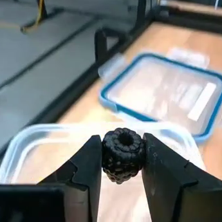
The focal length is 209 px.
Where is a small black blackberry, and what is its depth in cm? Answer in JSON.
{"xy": [121, 154], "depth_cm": 9.0}
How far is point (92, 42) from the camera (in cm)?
229.4
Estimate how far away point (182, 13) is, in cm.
53.9
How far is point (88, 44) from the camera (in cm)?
227.3
